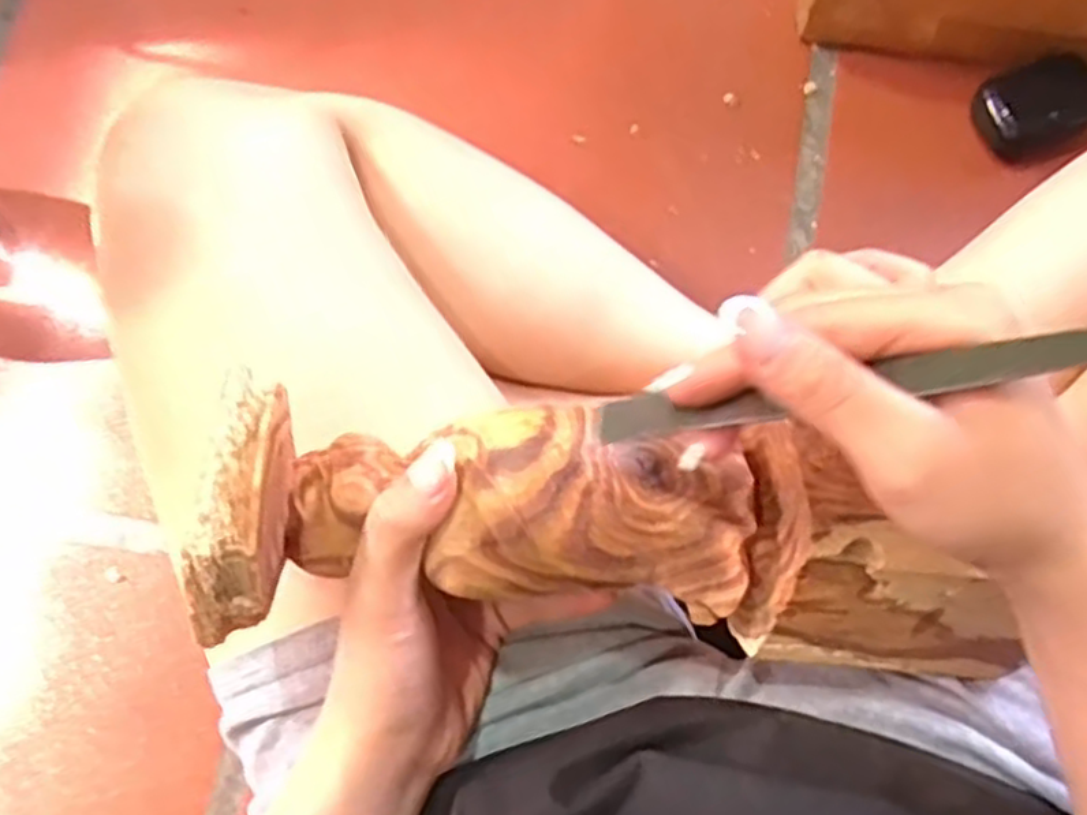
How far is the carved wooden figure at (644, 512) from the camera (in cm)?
31.9
